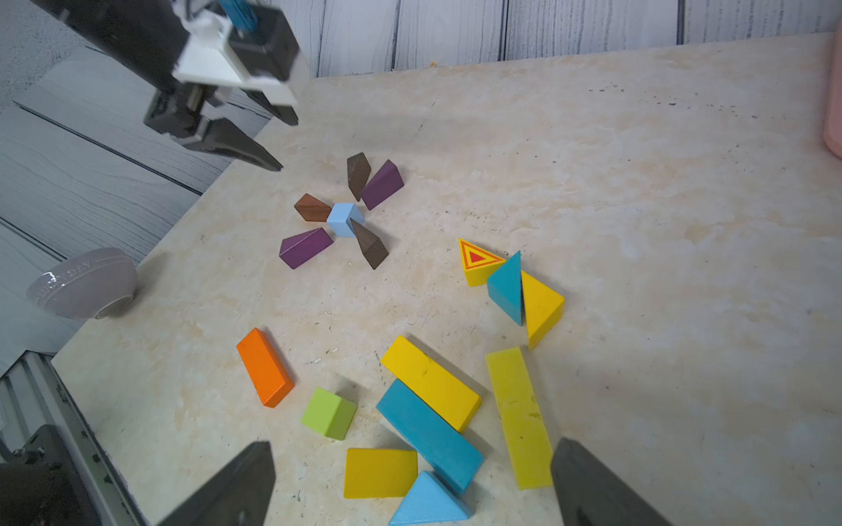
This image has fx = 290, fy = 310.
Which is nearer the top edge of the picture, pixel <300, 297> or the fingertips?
pixel <300, 297>
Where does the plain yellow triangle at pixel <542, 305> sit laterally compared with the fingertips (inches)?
right by 3.8 inches
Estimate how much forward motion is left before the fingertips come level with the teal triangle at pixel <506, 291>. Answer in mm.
154 millimeters
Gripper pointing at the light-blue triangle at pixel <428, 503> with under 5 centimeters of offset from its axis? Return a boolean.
false
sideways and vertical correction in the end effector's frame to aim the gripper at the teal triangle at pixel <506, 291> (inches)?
right by 2.9 inches / down by 1.2 inches
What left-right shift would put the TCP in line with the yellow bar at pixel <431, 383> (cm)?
right by 1.1 centimeters
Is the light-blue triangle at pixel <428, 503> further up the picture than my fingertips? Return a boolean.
false
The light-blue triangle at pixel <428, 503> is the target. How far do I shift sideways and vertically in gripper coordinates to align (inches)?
right by 0.3 inches / down by 4.6 inches
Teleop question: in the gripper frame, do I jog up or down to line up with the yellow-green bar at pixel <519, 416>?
down
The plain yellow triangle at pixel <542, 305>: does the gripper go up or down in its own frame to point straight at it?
down
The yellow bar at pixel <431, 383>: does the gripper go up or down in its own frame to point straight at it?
down
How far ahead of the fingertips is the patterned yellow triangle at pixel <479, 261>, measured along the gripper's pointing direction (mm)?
184 millimeters
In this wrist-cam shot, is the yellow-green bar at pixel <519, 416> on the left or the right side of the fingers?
right
